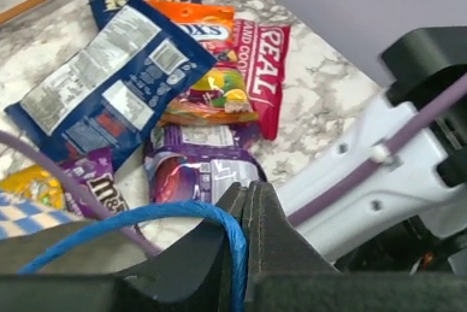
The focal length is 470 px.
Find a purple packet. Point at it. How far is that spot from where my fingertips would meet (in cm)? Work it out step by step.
Where the fingertips would meet: pixel (248, 194), depth ≈ 14.9 cm
Purple packet: pixel (193, 164), depth ≈ 51.5 cm
Ahead = object depth - fingertip depth = 51.5 - 14.9 = 36.6 cm
Right of the fingertips ≈ -7.8 cm
Down from the fingertips ≈ 1.3 cm
Distance = √(ahead² + right² + down²) = √(36.6² + (-7.8)² + 1.3²) = 37.4 cm
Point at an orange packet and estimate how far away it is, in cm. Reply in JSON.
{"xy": [217, 99], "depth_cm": 54.5}
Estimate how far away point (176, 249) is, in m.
0.09
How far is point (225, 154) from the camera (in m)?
0.54
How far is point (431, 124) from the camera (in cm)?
22.1
